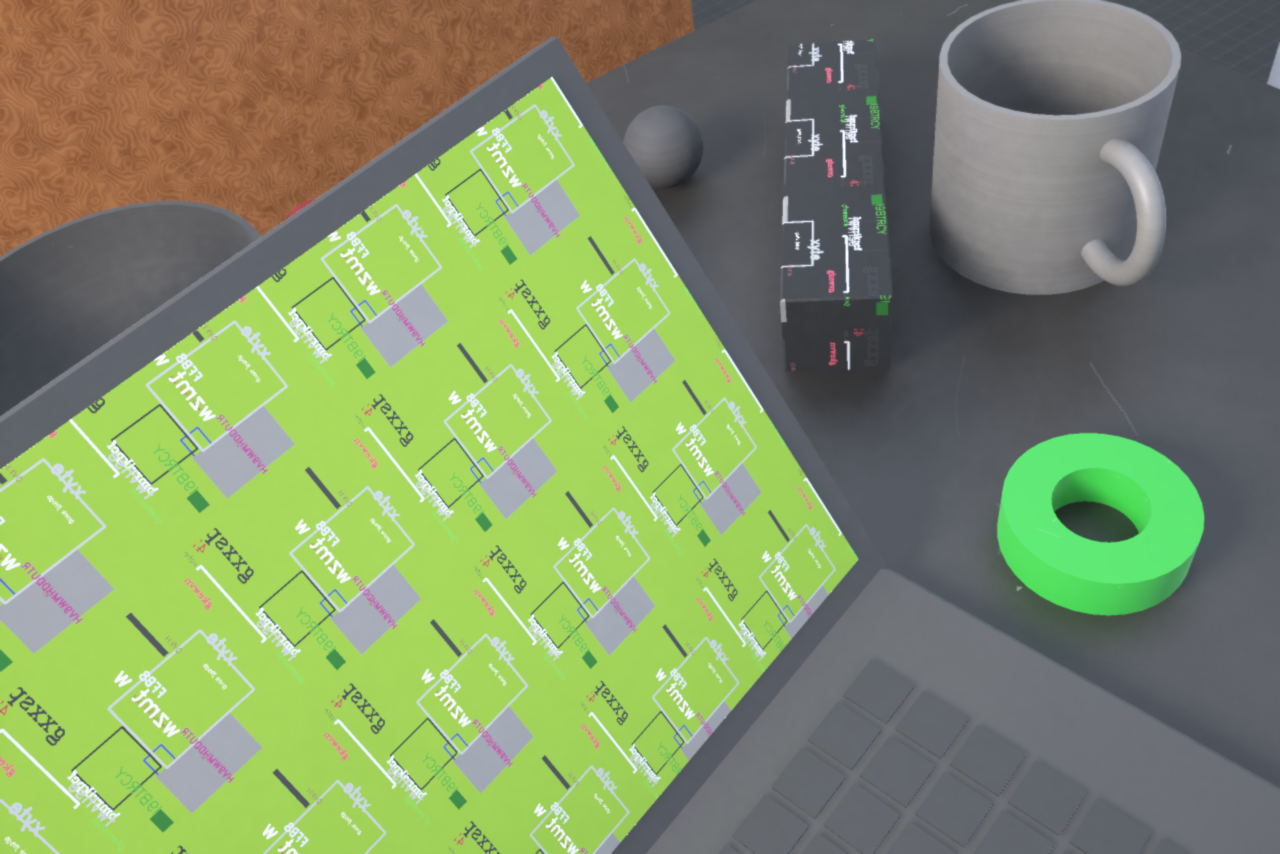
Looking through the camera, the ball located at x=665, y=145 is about 0.535 metres away.
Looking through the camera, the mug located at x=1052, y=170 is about 0.430 metres away.
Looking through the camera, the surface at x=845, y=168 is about 0.488 metres away.
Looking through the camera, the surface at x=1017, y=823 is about 0.319 metres away.
